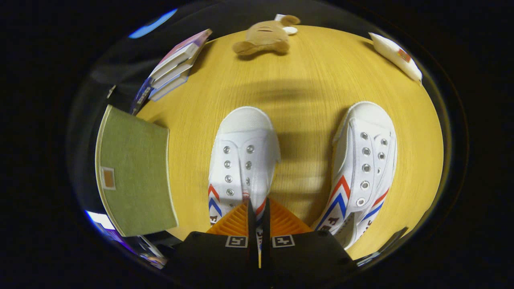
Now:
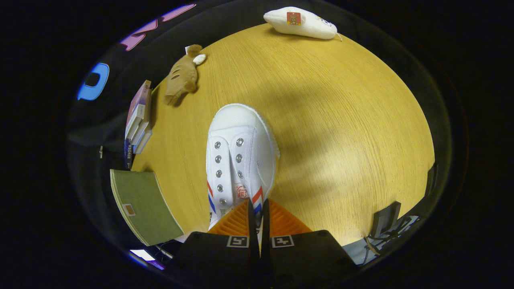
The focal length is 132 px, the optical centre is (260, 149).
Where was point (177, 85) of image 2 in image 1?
[265, 38]
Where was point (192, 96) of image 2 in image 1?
[276, 57]
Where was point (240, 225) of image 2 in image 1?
on the gripper
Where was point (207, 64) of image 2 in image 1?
[298, 39]
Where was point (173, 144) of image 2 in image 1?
[223, 100]
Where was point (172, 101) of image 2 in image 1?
[247, 52]
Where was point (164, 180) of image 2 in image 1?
[179, 144]
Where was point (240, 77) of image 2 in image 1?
[349, 68]
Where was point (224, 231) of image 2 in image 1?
on the gripper
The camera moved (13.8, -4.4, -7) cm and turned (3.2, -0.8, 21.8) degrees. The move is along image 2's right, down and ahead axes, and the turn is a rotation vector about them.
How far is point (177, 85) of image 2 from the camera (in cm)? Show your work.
Match in image 1: (265, 38)
Lens distortion: too large to triangulate
Depth by eye ≈ 26.2 cm
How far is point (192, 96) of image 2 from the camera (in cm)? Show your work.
Match in image 1: (276, 57)
Lens distortion: too large to triangulate
Depth by eye ≈ 29.4 cm
